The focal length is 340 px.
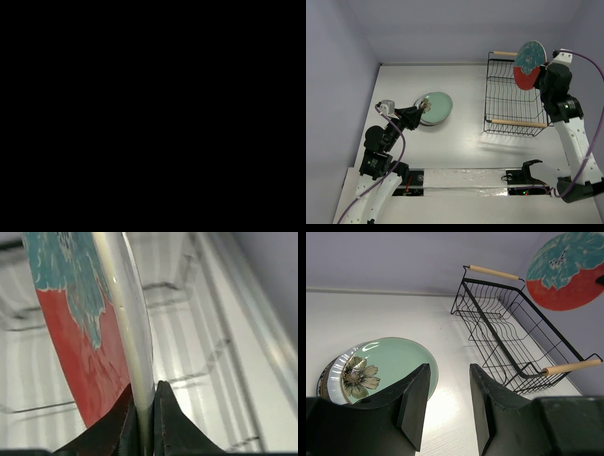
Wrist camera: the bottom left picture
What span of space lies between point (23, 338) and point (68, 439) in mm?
191

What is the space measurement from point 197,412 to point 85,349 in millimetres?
308

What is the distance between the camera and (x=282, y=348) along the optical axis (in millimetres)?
542

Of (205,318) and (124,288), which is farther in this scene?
(205,318)

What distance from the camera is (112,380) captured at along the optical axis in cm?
19.9

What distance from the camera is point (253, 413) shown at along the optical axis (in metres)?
0.493

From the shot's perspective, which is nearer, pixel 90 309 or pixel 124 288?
pixel 124 288

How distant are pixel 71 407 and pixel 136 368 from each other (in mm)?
433

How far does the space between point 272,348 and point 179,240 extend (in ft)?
0.886

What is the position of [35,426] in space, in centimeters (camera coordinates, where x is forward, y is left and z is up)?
(50.5, 16.9, -12.4)

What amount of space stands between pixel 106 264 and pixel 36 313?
0.521 meters

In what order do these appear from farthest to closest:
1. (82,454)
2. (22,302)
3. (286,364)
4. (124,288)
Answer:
(22,302), (286,364), (124,288), (82,454)

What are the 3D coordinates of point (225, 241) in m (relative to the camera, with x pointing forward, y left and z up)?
(0.641, -0.148, 0.197)

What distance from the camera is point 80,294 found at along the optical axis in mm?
213

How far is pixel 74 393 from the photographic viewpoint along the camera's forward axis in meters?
0.269

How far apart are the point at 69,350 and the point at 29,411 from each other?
29.5 cm

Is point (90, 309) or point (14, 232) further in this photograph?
point (14, 232)

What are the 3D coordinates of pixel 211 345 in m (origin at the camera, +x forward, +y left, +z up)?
(0.547, -0.102, -0.002)

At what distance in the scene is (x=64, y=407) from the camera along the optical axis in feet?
1.689

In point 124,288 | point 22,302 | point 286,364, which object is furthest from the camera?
point 22,302

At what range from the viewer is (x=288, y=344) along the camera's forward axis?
546mm

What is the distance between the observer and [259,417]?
0.494m

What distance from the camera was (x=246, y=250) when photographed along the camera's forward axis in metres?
0.641
